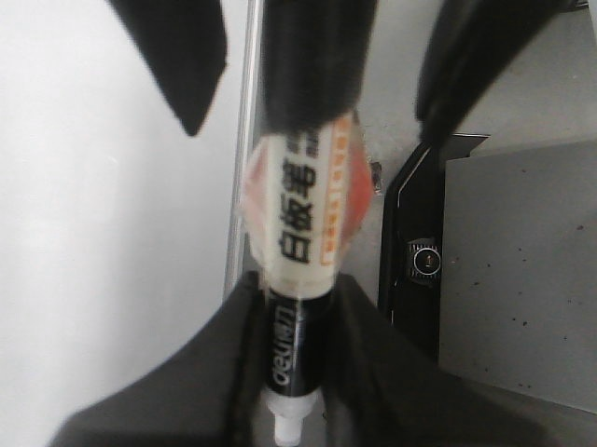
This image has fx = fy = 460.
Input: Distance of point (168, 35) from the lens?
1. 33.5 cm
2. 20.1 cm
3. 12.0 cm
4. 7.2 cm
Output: 4. 7.2 cm
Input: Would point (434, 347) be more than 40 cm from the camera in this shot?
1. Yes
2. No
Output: 1. Yes
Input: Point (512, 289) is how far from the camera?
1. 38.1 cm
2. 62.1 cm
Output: 2. 62.1 cm
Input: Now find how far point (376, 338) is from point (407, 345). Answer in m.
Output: 0.006 m
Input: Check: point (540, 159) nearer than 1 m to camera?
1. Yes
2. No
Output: 1. Yes
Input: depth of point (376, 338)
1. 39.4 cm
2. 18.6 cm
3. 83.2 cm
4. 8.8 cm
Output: 4. 8.8 cm
